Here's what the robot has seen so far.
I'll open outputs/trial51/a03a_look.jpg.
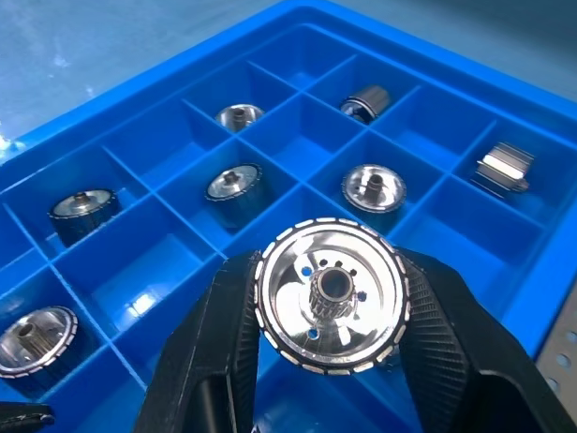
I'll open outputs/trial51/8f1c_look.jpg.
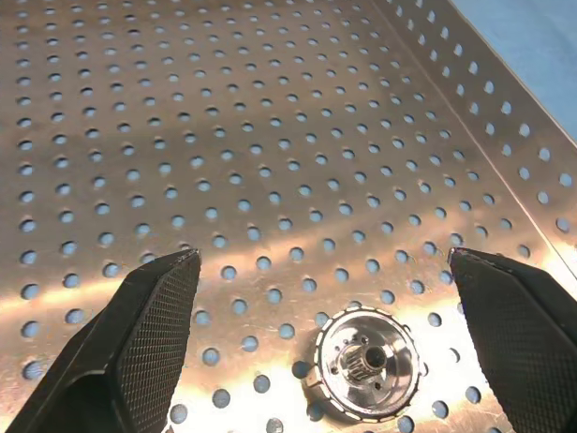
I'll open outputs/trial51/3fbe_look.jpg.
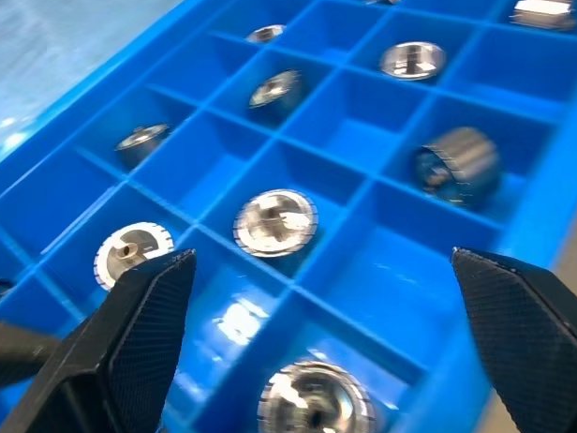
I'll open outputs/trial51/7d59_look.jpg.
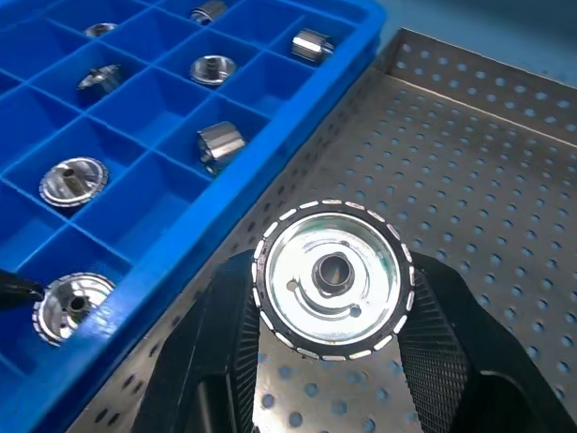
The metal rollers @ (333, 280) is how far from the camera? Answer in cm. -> 8.6
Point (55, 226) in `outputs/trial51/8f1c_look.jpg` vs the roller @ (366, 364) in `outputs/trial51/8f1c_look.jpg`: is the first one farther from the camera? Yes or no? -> yes
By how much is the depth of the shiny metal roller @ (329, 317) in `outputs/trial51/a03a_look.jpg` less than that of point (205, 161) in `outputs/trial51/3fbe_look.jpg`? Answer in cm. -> 13.8
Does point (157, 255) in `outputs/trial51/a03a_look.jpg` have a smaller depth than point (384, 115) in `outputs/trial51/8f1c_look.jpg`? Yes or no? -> yes
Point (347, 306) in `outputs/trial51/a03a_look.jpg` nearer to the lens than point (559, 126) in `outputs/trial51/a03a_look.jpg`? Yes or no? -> yes
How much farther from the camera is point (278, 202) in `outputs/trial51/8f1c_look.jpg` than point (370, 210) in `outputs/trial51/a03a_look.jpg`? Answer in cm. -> 3.0
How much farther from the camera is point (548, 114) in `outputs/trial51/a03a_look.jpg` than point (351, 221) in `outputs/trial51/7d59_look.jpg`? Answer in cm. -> 8.8
